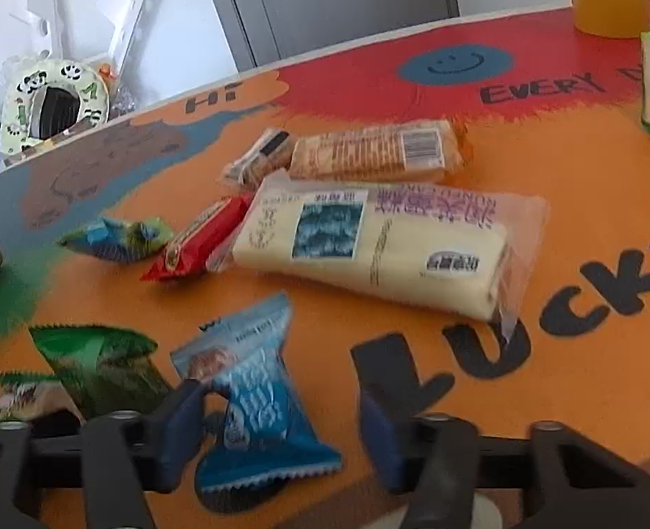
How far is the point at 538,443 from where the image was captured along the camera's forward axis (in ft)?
0.272

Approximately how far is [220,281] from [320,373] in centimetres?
7.9

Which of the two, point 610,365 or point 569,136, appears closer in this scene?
point 610,365

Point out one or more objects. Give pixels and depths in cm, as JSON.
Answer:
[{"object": "blue pack", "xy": [257, 402], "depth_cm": 12.7}, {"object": "long pale loaf bag", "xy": [381, 245], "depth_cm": 19.2}]

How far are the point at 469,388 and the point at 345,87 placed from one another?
290 millimetres

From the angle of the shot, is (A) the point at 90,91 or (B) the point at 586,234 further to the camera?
(A) the point at 90,91

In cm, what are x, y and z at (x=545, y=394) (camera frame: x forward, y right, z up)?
(15.6, 7.3, -4.2)

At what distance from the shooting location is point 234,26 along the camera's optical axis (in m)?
1.687

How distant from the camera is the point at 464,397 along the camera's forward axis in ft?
0.536

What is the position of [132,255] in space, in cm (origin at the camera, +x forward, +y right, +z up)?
(26.2, -10.2, 0.5)

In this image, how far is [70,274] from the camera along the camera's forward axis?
0.280 m

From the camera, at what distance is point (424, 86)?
1.170 feet

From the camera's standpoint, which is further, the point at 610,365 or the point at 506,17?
the point at 506,17

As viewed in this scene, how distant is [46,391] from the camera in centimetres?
17.9

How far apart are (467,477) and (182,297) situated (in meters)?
0.187

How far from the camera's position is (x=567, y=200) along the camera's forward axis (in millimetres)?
226

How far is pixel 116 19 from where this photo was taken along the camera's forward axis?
1.514 metres

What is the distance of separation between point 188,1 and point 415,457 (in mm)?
1853
